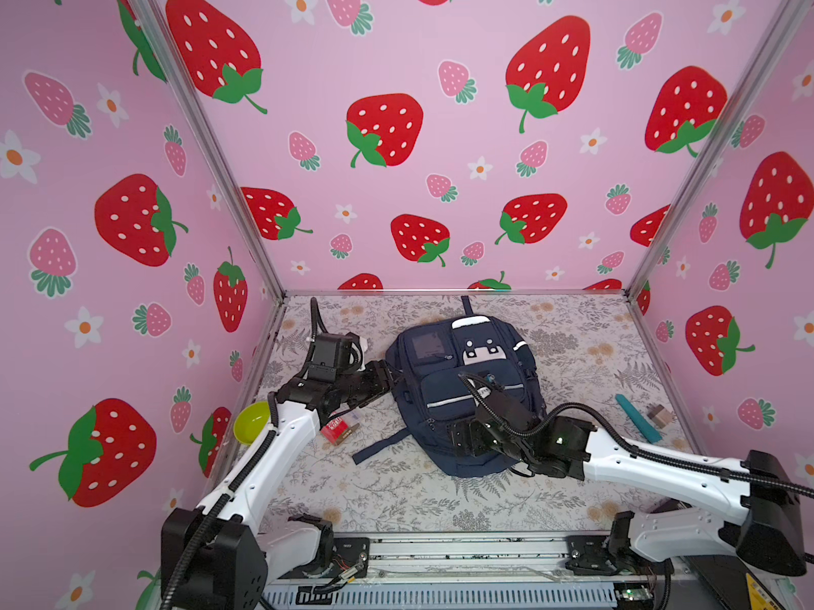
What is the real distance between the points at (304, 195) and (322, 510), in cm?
80.0
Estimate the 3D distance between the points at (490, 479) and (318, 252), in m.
0.825
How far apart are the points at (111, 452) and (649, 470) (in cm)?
84.2
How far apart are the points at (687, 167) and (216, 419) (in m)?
1.365
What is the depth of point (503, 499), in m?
0.832
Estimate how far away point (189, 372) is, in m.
0.833
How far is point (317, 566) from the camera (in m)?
0.689
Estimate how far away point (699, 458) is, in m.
0.460
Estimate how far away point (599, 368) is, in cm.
105.7
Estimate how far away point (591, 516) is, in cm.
81.0
